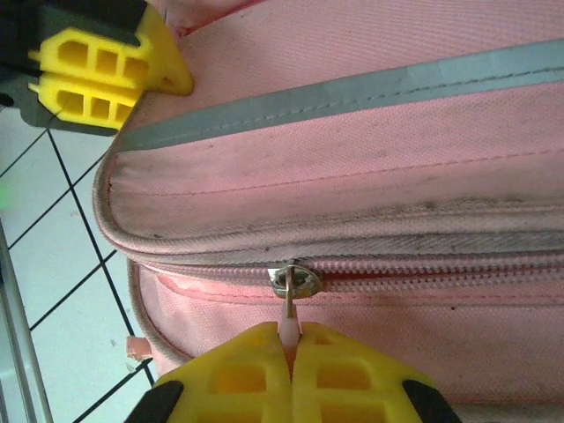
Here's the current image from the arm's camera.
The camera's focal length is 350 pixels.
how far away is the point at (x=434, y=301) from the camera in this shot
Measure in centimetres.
approx. 9.5 centimetres

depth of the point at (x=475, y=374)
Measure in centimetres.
approx. 9.5 centimetres

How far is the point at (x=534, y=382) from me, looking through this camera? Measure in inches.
approx. 3.6 inches

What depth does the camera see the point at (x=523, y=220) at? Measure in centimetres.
approx. 8.4 centimetres

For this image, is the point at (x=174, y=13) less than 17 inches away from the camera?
yes

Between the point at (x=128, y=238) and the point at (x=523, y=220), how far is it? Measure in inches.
approx. 4.6 inches

